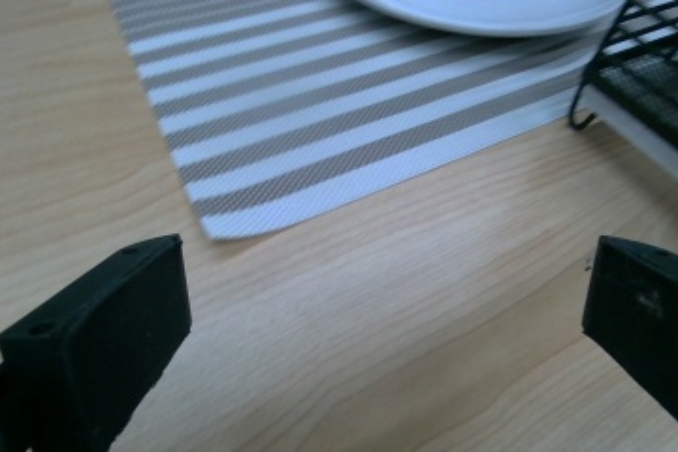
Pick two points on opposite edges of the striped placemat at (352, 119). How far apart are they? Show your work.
Real size ≈ 18.9 cm
Opposite edges: (159, 119), (552, 119)
Apparent size = 552 − 159 = 393 px
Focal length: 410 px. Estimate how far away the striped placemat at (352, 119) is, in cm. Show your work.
Distance = focal length × real size / apparent size = 410 × 18.9 / 393 = 19.7 cm
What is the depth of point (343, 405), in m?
0.123
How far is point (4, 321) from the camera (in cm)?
13.3
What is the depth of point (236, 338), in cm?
13.3
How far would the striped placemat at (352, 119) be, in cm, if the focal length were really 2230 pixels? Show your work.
Distance = focal length × real size / apparent size = 2230 × 18.9 / 393 = 107.2 cm
